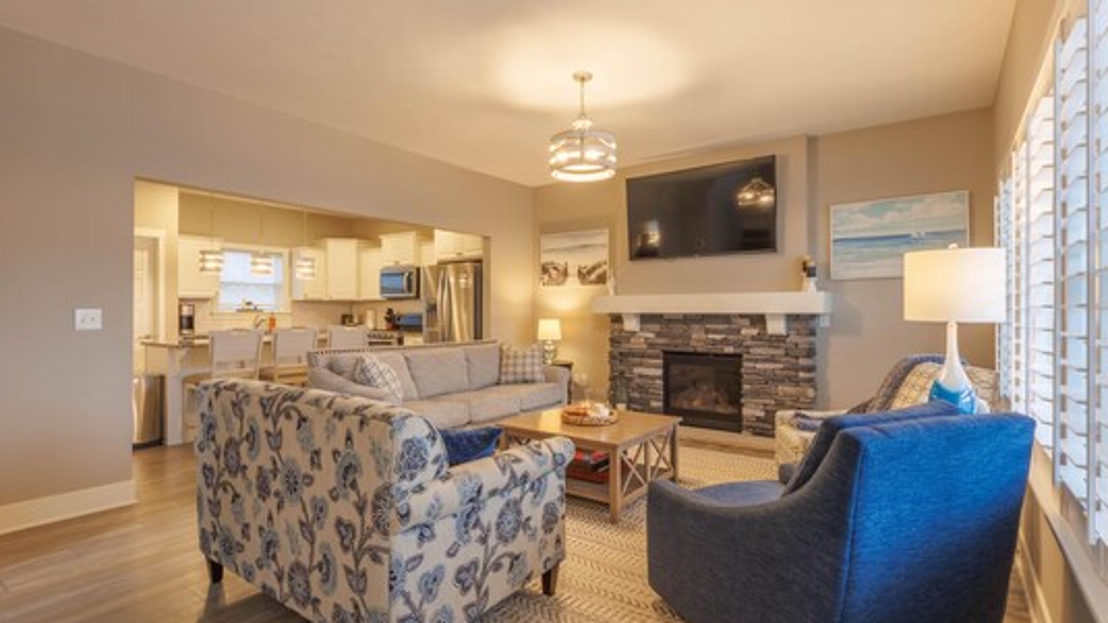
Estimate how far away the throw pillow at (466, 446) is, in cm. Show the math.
Edge pixels: (441, 439), (501, 434)
Real size ≈ 22.1 cm
Size in pixels = √((501 − 441)² + (439 − 434)²) = 60 px
Focal length ≈ 580 px
Depth = focal length × real size / size in pixels = 580 × 22.1 / 60 = 213.6 cm
